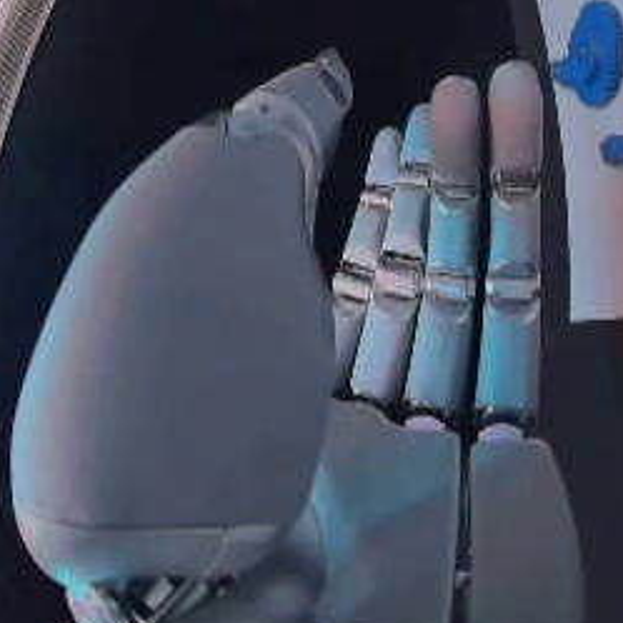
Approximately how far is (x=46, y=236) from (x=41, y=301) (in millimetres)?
166

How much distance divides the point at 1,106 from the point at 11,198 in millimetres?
362

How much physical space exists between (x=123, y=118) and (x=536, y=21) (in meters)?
0.977

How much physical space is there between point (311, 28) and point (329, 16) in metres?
0.051

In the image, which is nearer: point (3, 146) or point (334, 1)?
point (334, 1)

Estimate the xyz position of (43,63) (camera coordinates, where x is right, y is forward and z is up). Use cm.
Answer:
(-109.9, 92.5, 73.7)

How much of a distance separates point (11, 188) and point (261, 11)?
1055 mm

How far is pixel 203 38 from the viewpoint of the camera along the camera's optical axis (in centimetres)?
74.9

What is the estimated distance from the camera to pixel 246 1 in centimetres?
72.6

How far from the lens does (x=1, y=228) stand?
89.9 centimetres

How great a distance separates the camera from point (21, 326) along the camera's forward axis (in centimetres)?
85.4

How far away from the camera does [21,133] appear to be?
91.3cm

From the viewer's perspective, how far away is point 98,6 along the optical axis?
0.875 meters

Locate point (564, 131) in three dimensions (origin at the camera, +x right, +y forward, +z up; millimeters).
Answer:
(220, 226, 106)

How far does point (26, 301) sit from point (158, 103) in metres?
0.680

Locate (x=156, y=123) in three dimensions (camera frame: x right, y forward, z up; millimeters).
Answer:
(-414, 769, 384)

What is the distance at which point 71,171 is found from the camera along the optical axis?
83.4 cm

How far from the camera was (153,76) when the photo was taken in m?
0.780

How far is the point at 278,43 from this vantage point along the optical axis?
27.34 inches
